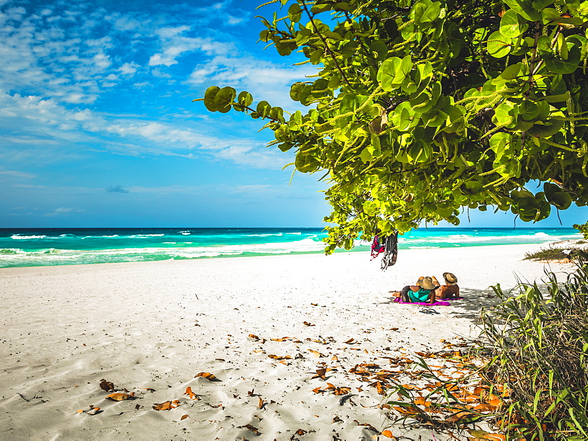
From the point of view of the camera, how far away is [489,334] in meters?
3.60

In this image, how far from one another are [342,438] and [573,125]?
282 cm

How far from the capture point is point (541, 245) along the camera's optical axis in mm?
31882

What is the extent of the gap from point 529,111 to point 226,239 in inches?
2130

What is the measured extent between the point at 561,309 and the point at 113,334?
6.43m

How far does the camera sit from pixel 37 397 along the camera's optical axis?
143 inches

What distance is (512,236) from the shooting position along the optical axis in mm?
65854

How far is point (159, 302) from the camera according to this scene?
8894 millimetres

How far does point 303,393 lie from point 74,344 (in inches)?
156

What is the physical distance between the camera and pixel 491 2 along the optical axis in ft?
9.21

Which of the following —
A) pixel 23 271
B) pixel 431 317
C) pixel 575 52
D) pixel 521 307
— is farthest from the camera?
pixel 23 271

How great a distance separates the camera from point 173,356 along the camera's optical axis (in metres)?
4.96

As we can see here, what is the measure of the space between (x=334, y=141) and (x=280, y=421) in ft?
8.58

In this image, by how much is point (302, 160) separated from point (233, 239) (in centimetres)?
5464

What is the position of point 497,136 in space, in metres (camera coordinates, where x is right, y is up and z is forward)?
(1.00, 0.41, 1.75)

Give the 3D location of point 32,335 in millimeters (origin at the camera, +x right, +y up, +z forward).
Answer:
(-4629, -2026, 5983)

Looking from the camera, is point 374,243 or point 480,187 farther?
point 374,243

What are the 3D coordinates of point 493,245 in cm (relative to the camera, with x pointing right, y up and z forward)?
(1978, -251, 3504)

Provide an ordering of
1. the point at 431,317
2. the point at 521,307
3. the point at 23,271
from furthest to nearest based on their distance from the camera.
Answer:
the point at 23,271
the point at 431,317
the point at 521,307

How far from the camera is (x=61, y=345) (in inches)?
212

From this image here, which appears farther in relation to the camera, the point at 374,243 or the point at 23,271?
the point at 23,271

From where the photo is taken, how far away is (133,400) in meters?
3.60

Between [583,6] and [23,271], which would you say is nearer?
[583,6]
